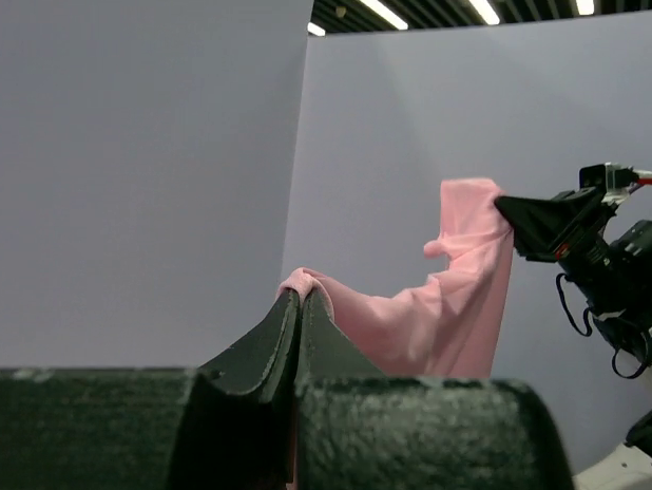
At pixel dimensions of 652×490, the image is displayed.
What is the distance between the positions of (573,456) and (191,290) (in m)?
0.895

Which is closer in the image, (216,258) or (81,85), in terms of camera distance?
(81,85)

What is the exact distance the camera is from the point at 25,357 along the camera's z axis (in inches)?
28.86

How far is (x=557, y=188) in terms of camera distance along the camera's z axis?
2.609 feet

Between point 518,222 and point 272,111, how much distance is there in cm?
72.3

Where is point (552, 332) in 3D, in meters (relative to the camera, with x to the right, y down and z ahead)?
(0.446, 0.172, 0.816)

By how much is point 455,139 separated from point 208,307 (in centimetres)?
71.5

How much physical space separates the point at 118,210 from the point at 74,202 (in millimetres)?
83

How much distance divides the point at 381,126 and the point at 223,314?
631 millimetres

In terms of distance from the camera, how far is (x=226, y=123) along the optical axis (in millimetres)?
922

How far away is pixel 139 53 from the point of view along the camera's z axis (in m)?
0.725

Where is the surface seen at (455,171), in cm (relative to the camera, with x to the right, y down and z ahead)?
(28.0, -15.9, 90.1)

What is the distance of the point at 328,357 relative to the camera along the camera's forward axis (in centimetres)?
8.4

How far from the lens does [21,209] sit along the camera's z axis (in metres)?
0.655

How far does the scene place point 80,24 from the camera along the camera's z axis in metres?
0.635

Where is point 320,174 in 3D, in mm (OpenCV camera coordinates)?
(-15, -186, 1105)

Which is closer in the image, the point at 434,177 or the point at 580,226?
the point at 580,226

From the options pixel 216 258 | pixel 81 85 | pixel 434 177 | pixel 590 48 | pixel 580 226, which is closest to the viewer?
pixel 580 226

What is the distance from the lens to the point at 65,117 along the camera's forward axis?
661 mm

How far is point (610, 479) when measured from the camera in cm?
58.1

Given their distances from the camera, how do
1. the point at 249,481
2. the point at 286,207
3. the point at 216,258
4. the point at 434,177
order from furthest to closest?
the point at 286,207, the point at 216,258, the point at 434,177, the point at 249,481

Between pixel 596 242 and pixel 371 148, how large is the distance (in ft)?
2.018

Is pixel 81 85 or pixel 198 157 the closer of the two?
pixel 81 85
